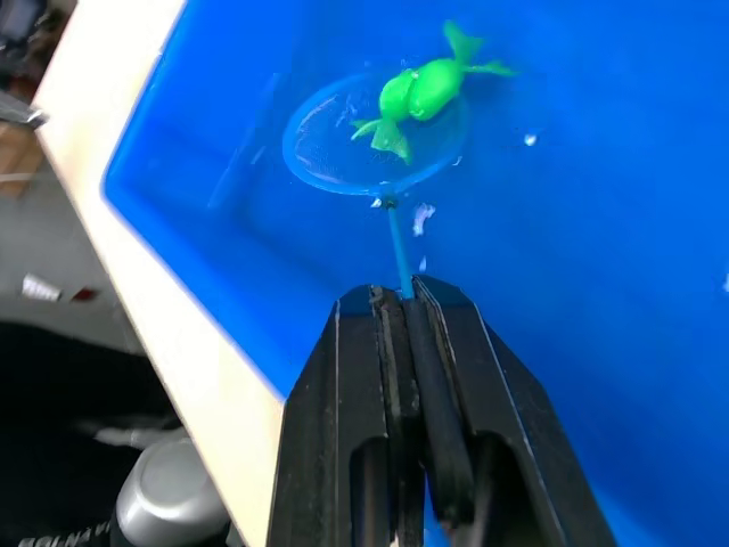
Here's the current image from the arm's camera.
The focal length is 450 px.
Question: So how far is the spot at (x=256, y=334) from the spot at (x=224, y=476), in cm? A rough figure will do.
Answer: Straight line: 14 cm.

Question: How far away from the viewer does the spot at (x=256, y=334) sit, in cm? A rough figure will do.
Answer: Estimated at 13 cm.

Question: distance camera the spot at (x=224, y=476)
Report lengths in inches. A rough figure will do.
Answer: Maybe 9 in.

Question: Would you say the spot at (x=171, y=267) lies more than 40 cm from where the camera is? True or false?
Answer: false

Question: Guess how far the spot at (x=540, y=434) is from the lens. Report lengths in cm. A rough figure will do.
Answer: The camera is 6 cm from the spot at (x=540, y=434).

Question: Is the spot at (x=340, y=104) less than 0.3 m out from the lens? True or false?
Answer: true

